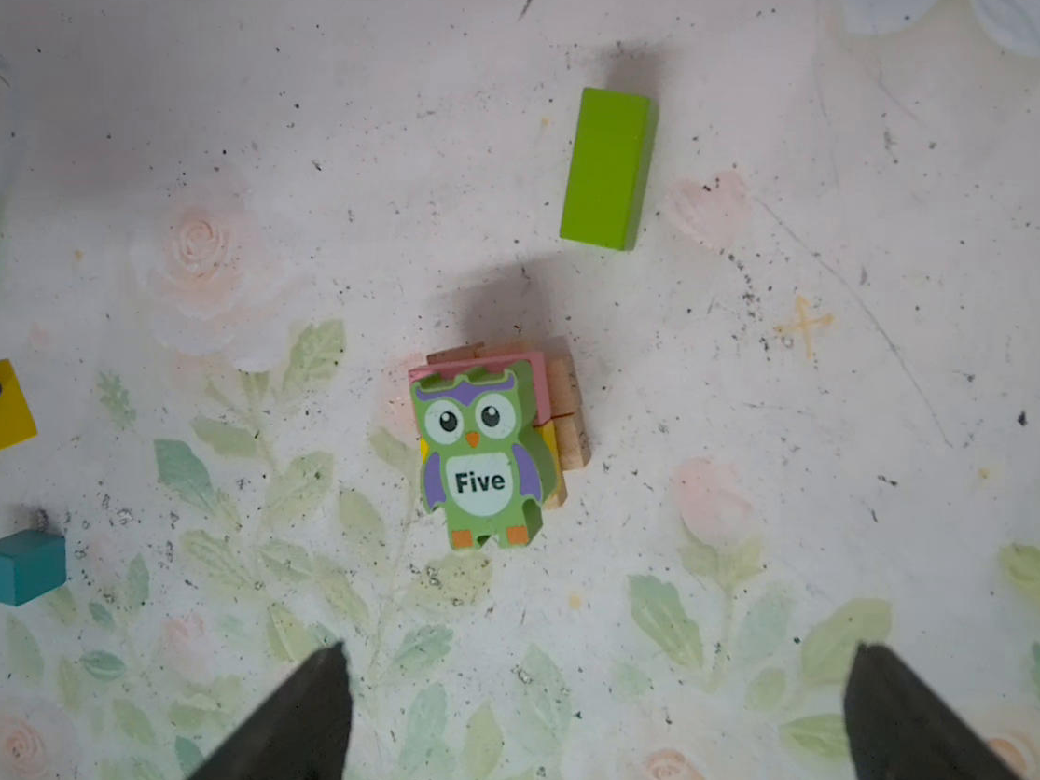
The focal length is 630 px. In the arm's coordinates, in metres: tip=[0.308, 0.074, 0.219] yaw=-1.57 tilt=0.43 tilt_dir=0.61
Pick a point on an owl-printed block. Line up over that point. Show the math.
Owl-printed block: pixel (489, 461)
Spot straight below the gripper: (705, 385)
Offset right in the image ≈ -0.082 m
Offset up in the image ≈ -0.020 m
Image right, in the arm's axes = (cos(yaw), sin(yaw)) = (cos(-1.57), sin(-1.57)) = (0.001, -1.000)
Image up, in the arm's axes = (-sin(yaw), cos(yaw)) = (1.000, 0.001)
Move = offset right × image right + offset up × image up = -0.082 × (0.001, -1.000) + (-0.020) × (1.000, 0.001) = (-0.020, 0.082) m
Target = tip + move = (0.308, 0.074) + (-0.020, 0.082) = (0.288, 0.156) m
Length of the move = √((-0.020)² + 0.082²) = 0.084 m
Lined up before moving (within 0.02 m)? 0.084 ≥ 0.02, so no
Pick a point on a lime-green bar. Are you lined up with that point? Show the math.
Lime-green bar: pixel (613, 142)
Spot straight below the gripper: (705, 385)
Offset right in the image ≈ -0.038 m
Offset up in the image ≈ 0.102 m
Image right, in the arm's axes = (cos(yaw), sin(yaw)) = (cos(-1.57), sin(-1.57)) = (0.001, -1.000)
Image up, in the arm's axes = (-sin(yaw), cos(yaw)) = (1.000, 0.001)
Move = offset right × image right + offset up × image up = -0.038 × (0.001, -1.000) + 0.102 × (1.000, 0.001) = (0.102, 0.038) m
Target = tip + move = (0.308, 0.074) + (0.102, 0.038) = (0.410, 0.112) m
Length of the move = √(0.102² + 0.038²) = 0.109 m
Lined up (within 0.02 m)? 0.109 ≥ 0.02, so no
